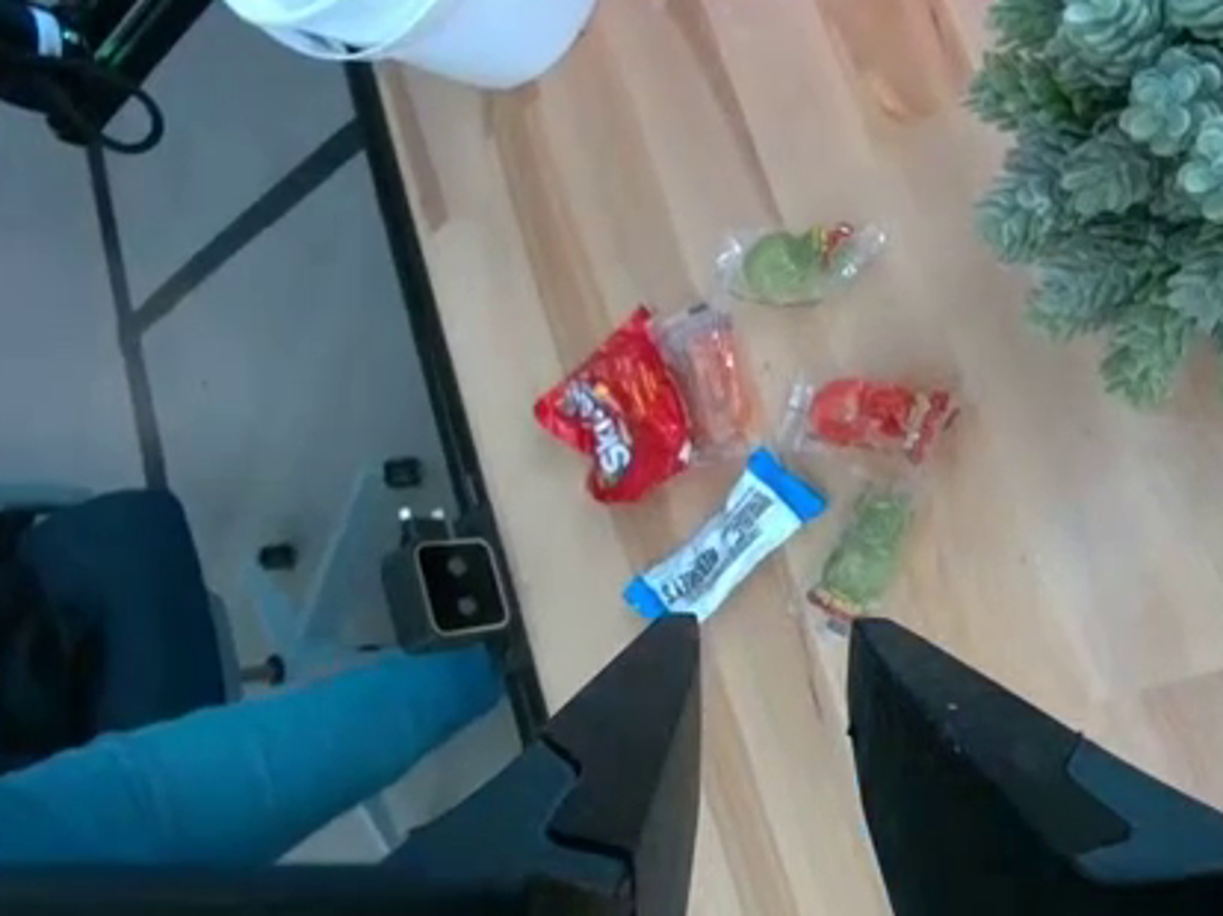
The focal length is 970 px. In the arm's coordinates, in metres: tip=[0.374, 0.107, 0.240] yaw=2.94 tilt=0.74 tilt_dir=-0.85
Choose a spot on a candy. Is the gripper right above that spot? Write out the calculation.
Candy: at (610, 409)
Where the gripper would land: (1188, 606)
Offset right in the image ≈ -0.216 m
Offset up in the image ≈ 0.077 m
Image right, in the arm's axes = (cos(yaw), sin(yaw)) = (cos(2.94), sin(2.94)) = (-0.980, 0.200)
Image up, in the arm's axes = (-sin(yaw), cos(yaw)) = (-0.200, -0.980)
Move = offset right * image right + offset up * image up = -0.216 * (-0.980, 0.200) + 0.077 * (-0.200, -0.980) = (0.196, -0.119) m
New position = tip + move = (0.374, 0.107) + (0.196, -0.119) = (0.570, -0.012) m
Length of the move = sqrt(0.196^2 + (-0.119)^2) = 0.229 m
Lined up (within 0.02 m)? 0.229 >= 0.02, so no
